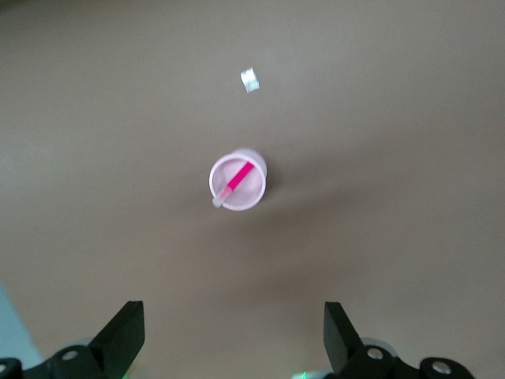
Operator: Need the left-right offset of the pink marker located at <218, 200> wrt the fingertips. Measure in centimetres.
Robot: Left: 4.9 cm.
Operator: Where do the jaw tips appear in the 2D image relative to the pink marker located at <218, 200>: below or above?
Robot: Below.
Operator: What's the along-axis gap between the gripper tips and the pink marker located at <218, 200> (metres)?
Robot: 0.331 m.
